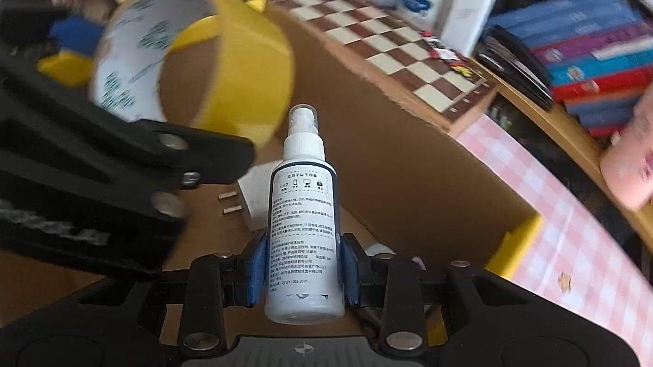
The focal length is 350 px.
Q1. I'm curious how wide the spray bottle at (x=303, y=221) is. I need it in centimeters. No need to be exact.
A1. 3

